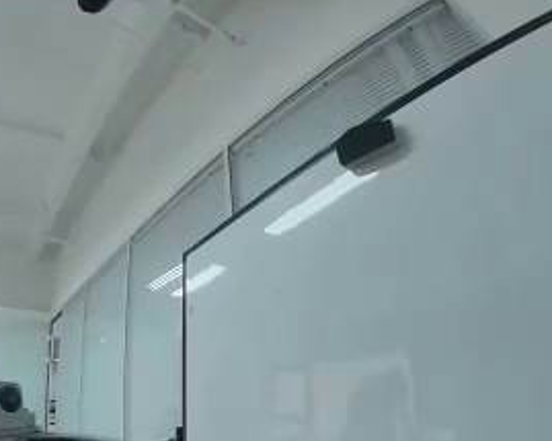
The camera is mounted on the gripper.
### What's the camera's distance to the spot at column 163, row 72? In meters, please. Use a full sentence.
The spot at column 163, row 72 sits 2.372 m from the camera.

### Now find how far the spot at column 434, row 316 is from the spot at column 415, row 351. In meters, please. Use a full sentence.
The spot at column 434, row 316 lies at a distance from the spot at column 415, row 351 of about 0.059 m.

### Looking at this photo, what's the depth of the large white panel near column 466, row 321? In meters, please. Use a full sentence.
Measured from the camera, the large white panel near column 466, row 321 is 0.407 m away.

